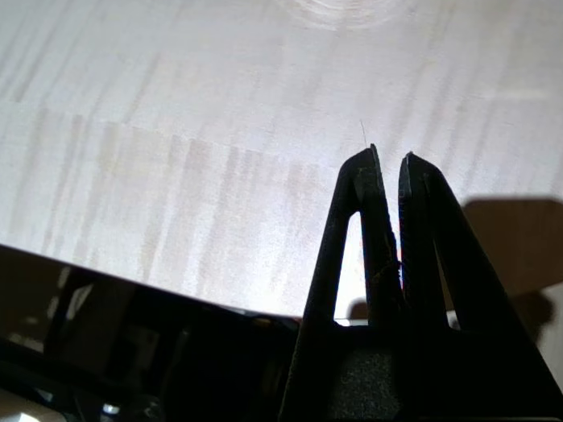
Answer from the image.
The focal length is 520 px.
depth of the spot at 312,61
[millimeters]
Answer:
271 mm or so.
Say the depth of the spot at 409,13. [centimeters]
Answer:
Approximately 25.7 cm.
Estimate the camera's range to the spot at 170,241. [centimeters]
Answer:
Its depth is about 27.9 cm.
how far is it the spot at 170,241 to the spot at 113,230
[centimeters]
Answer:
Estimated: 3.3 cm.
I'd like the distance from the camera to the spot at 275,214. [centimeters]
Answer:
Looks like 26.5 cm.
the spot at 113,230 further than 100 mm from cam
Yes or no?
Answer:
Yes.
